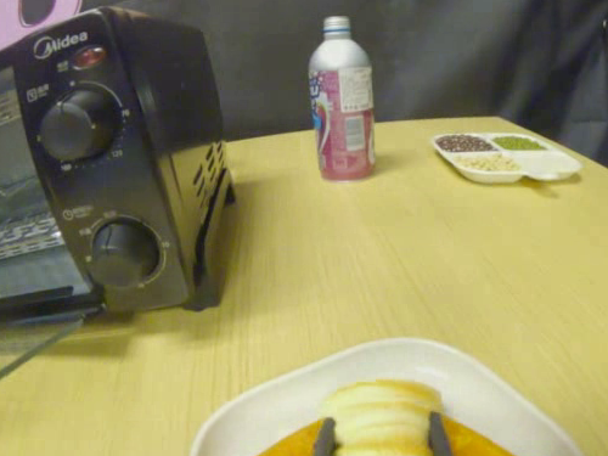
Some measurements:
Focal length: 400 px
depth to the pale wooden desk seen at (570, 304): 0.207m
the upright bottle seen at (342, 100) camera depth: 0.402m
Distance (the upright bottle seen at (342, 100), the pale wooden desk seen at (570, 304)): 0.315m
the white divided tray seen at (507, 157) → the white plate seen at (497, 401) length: 0.357m
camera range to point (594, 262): 0.243m
